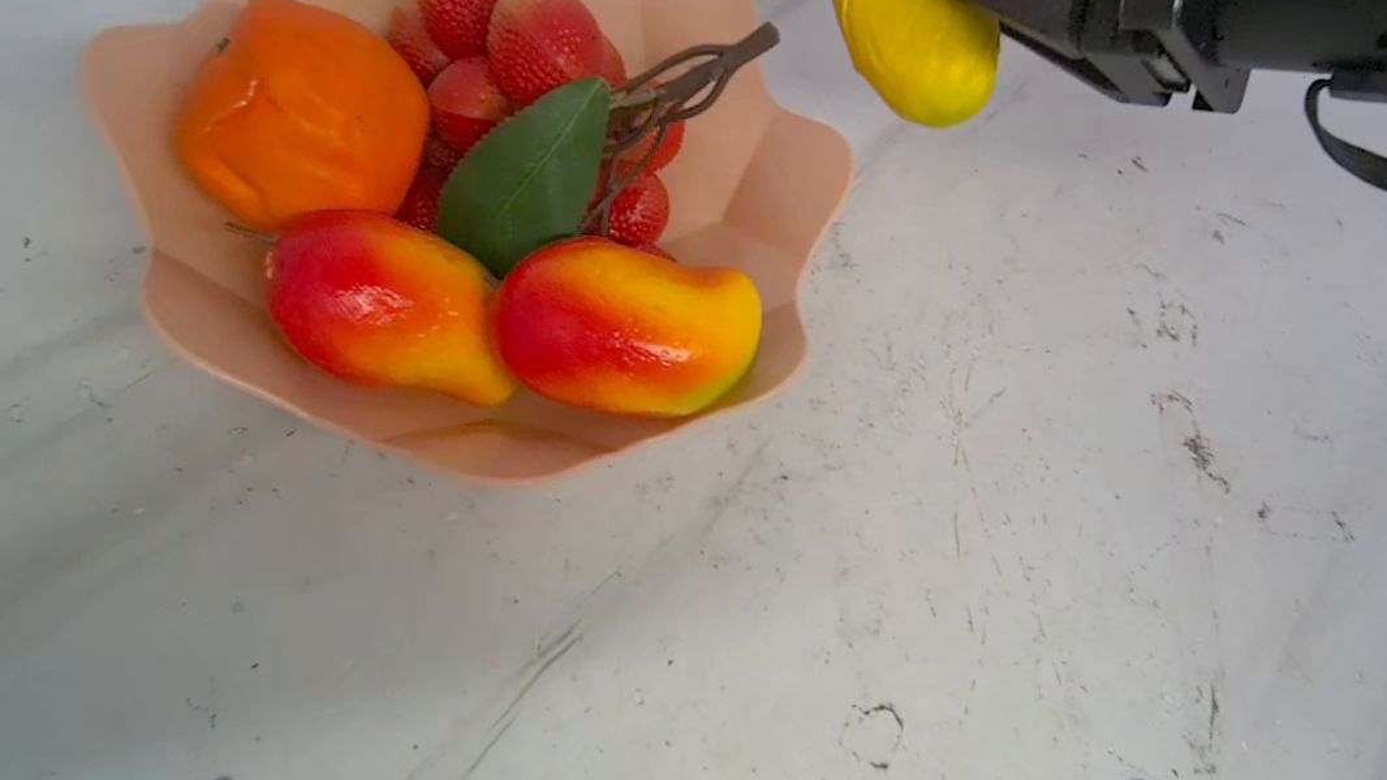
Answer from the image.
(1) Going by the photo, to move the orange seen at (x=305, y=117) to where the mango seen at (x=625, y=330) is, would you go right or left?
Solution: right
(2) Direction check: does moving the fruit bowl seen at (x=765, y=167) to the leaf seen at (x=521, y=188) mean going left or right in the image?
Solution: left
(3) In terms of width, is the mango smaller than 0.1 m?
Solution: yes
(4) To place the mango at the orange seen at (x=305, y=117), would a person move it down or up in the picture?
Solution: up
